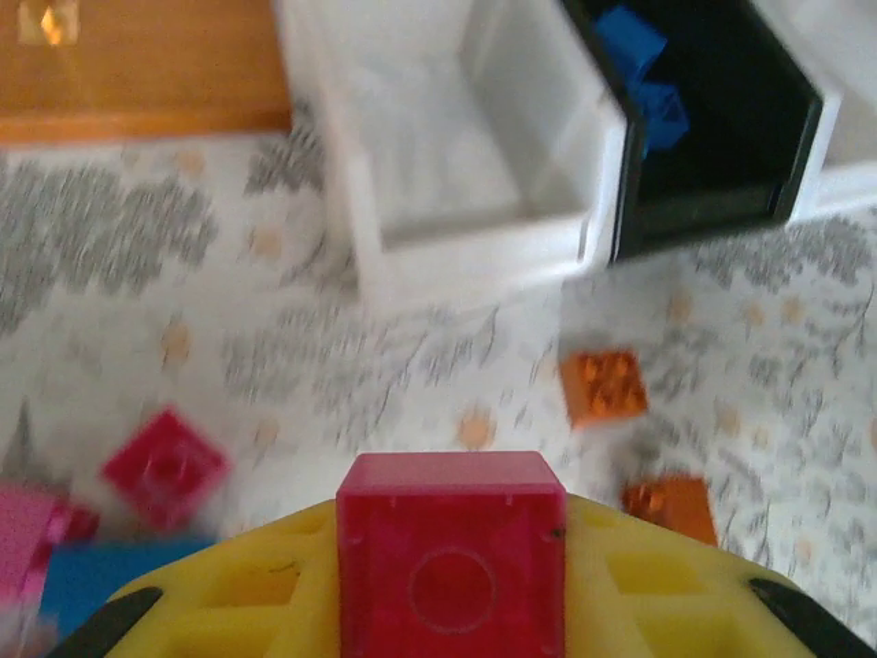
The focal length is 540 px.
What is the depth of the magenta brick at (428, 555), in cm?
7.2
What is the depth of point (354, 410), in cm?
23.3
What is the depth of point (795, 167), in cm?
27.5
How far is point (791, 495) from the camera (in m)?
0.262
